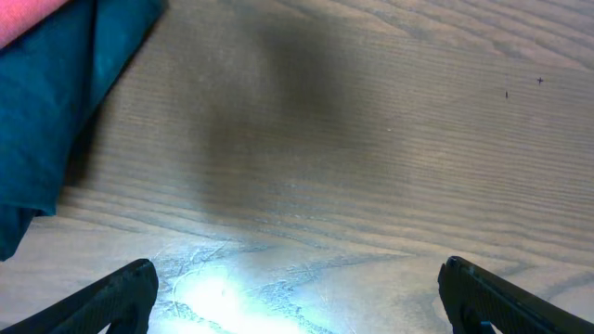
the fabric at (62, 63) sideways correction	128 mm to the left.
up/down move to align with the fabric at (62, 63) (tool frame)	52 mm up.
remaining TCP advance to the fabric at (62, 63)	99 mm.
